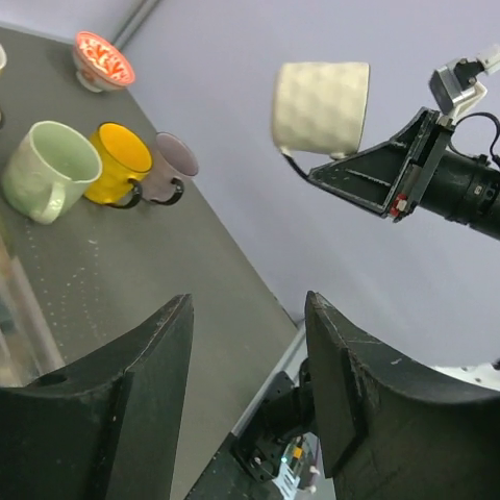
**How wide is the mug at pixel <321, 105>, so I know how far to open the claw?
[A] 23 mm [B] 160 mm [C] 44 mm [D] 84 mm**
[D]

**Quick one: depth of the mug at pixel <321, 105>?
[A] 363 mm [B] 1647 mm [C] 995 mm [D] 601 mm**
[A]

